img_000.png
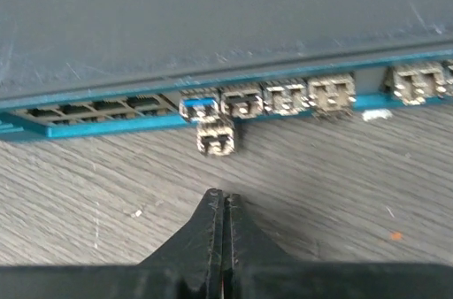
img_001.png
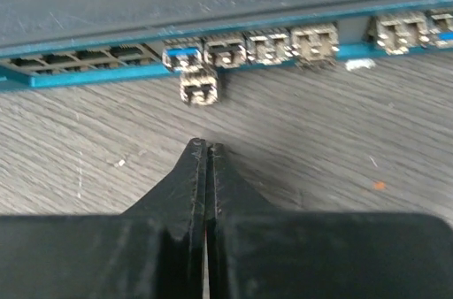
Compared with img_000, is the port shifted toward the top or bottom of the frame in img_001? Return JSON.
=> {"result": "top"}
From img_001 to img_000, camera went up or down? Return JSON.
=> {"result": "up"}
